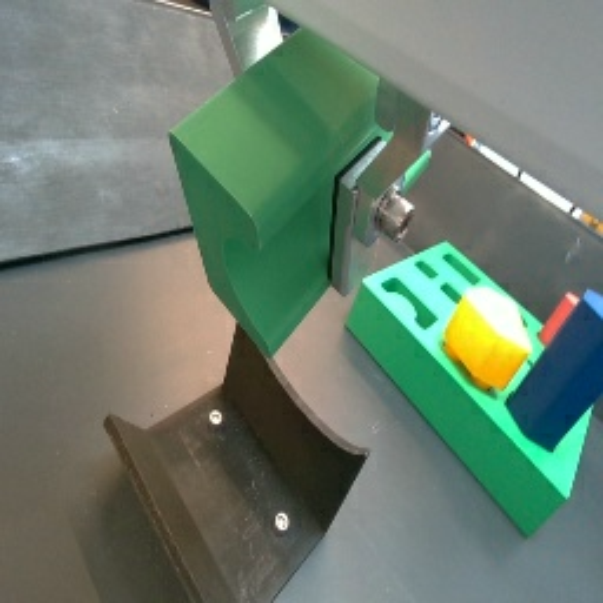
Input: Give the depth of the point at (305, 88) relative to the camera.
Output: 5.0 in
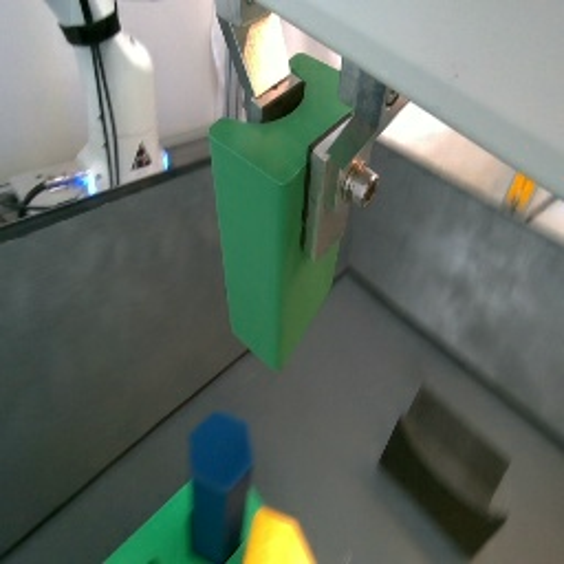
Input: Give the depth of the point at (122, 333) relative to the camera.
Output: 15.8 in
